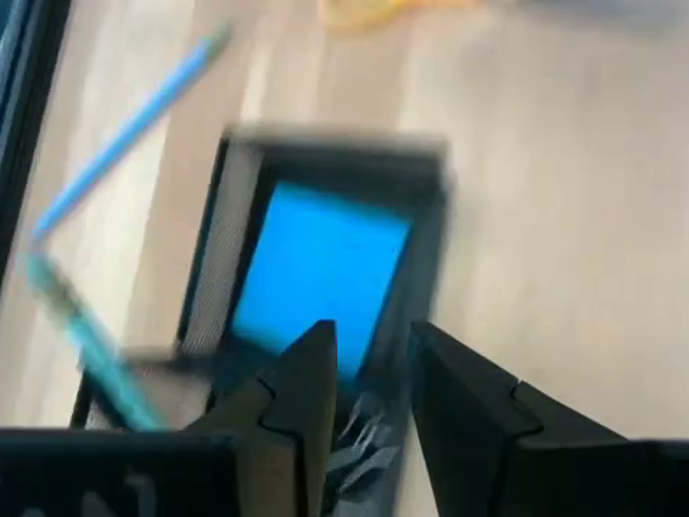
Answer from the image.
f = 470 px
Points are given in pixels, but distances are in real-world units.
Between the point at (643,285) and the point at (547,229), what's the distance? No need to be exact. about 0.05 m
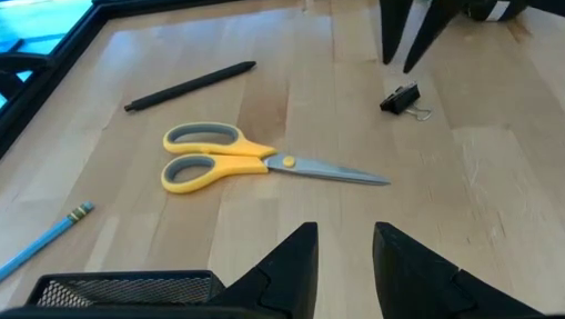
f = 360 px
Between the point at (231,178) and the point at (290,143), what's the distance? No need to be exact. about 0.06 m
